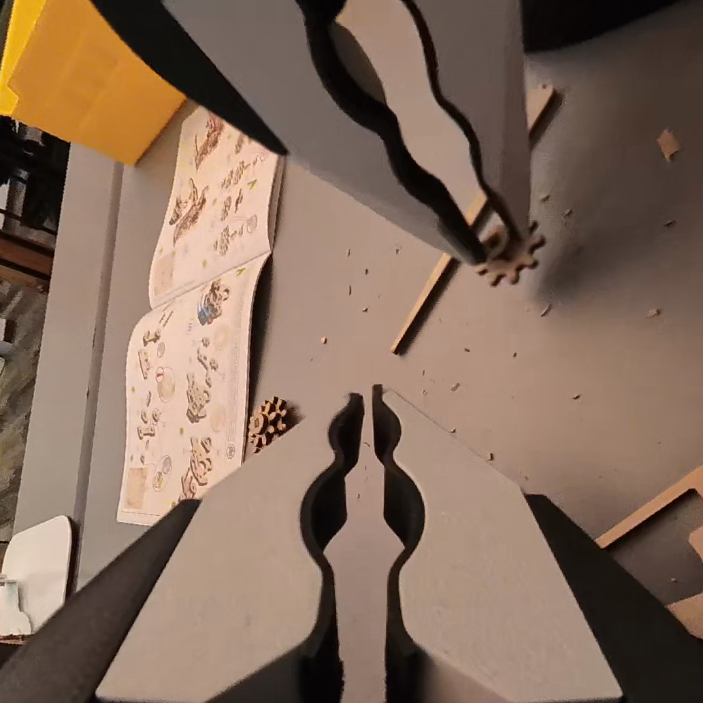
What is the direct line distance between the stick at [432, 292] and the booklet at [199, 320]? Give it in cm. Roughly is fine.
Looks like 17 cm.

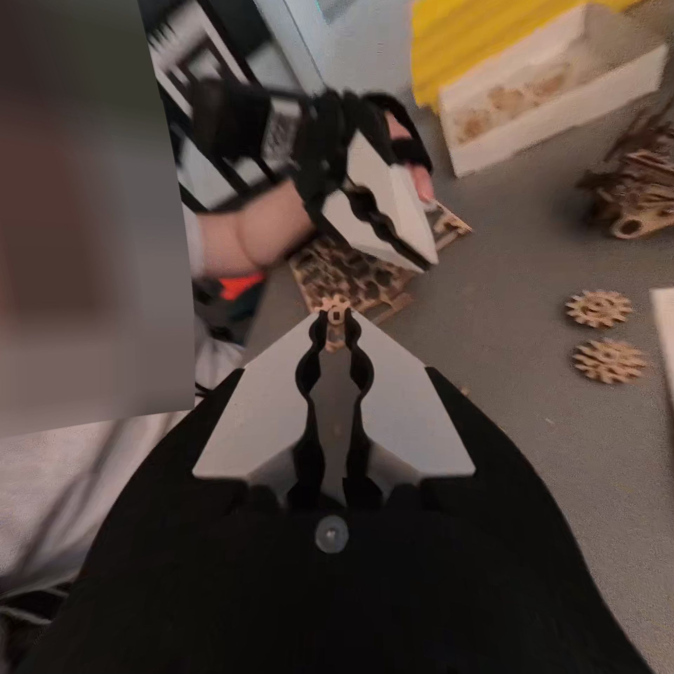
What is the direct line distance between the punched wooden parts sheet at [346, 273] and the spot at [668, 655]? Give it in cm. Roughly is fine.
Looks like 32 cm.

